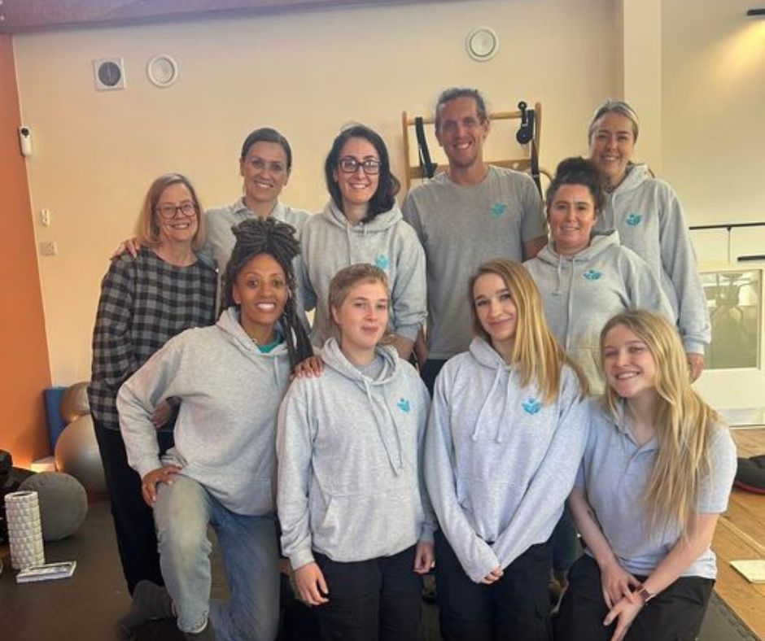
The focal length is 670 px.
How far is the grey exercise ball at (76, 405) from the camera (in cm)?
436.7
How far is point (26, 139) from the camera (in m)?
4.61
